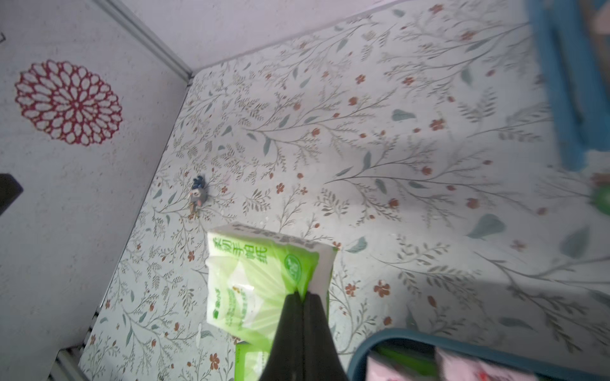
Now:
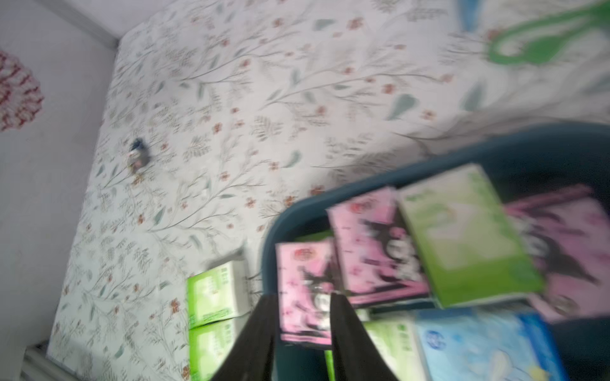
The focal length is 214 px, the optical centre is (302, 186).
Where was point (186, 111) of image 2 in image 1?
[250, 162]
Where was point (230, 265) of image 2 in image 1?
hidden
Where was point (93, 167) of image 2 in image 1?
[151, 188]
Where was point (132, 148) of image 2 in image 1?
[195, 185]
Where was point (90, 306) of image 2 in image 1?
[127, 329]
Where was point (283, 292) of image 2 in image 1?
out of view
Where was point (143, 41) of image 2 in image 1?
[216, 82]
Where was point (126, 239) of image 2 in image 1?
[174, 272]
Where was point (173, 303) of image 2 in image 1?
[213, 358]
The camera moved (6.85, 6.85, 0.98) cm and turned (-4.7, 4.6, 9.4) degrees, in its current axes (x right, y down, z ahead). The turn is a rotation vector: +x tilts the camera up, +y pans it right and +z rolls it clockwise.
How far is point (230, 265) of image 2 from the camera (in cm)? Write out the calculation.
Same point in image 1: hidden, so can't triangulate
Depth by eye ≈ 24.3 cm
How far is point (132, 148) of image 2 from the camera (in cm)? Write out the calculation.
Same point in image 1: (195, 185)
Lens distortion: small
Corrected for the turn = (195, 185) rotated by (4.7, -4.6, -9.4) degrees = (172, 187)
Disparity in x = 172 − 132 = 40 px
Pixels from centre = 172 − 302 = -130 px
Depth = (focal length × move right − pixels from centre × move ahead) ÷ disparity = (214 × 6.85 − (-130) × 0.98) ÷ 40 = (1465.9 − (-127.4)) ÷ 40 = 1593.3 ÷ 40 = 39.8 cm
